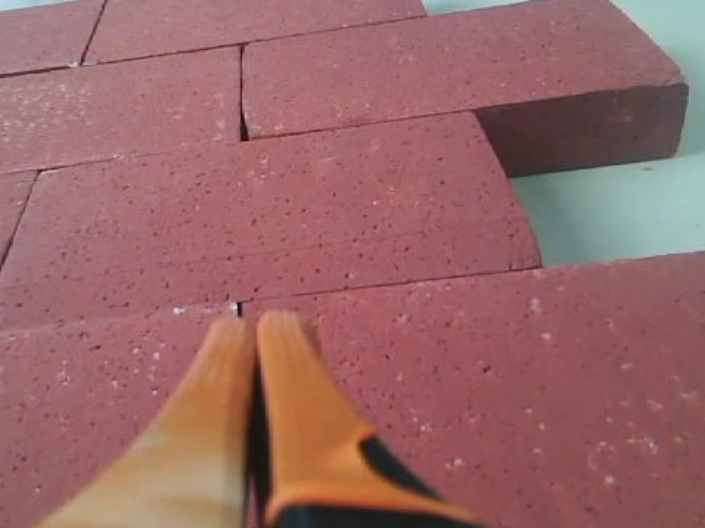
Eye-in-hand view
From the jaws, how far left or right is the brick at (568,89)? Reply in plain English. Around 16.6 cm right.
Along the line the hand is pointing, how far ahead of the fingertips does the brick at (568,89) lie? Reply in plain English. It's 27.8 cm.
